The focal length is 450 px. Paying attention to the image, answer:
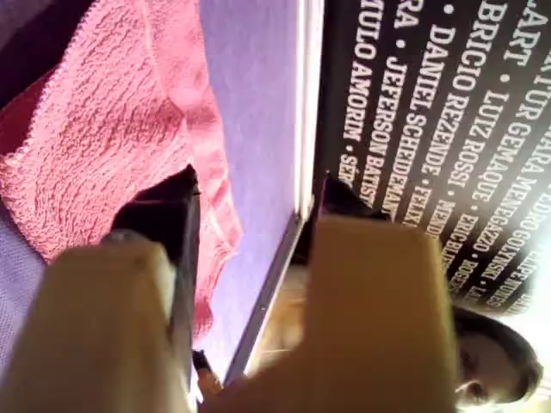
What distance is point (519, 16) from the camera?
481 mm

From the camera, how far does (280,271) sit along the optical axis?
75.8 centimetres
